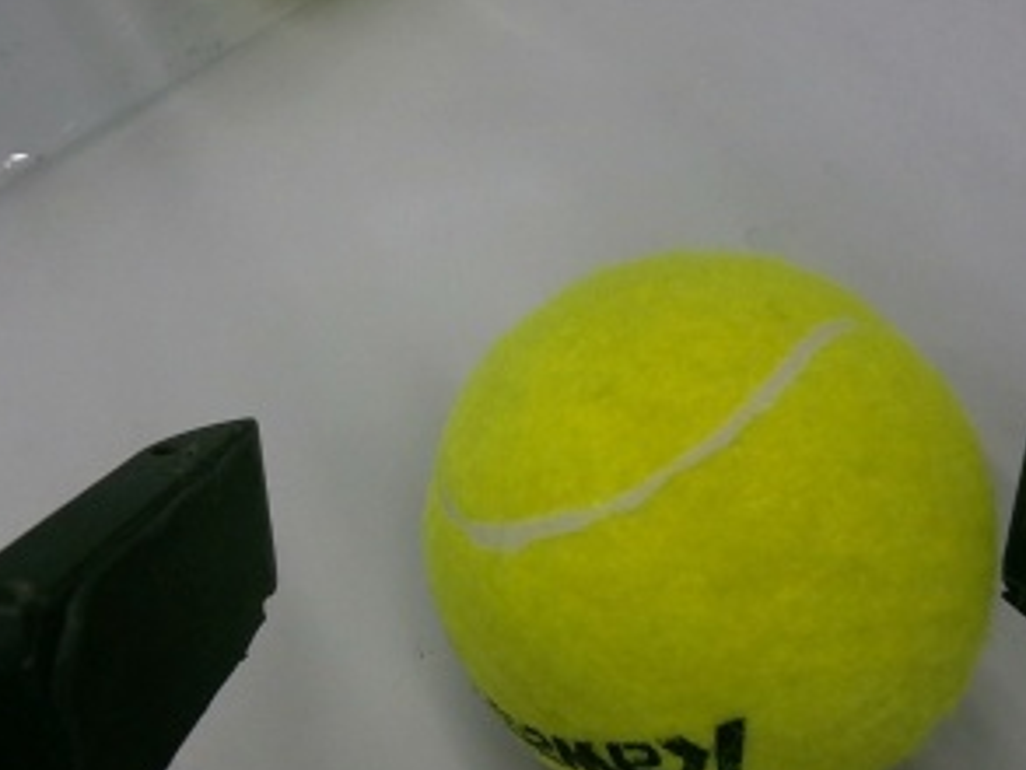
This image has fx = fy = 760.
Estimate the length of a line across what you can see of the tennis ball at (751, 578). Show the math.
Physical size ≈ 5.9 cm
Edges: (506, 333), (917, 744)
Size in the image = √((917 − 506)² + (744 − 333)²) = 581 px
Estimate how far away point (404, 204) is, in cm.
15.6
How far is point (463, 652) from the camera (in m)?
0.08
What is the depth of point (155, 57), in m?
0.18
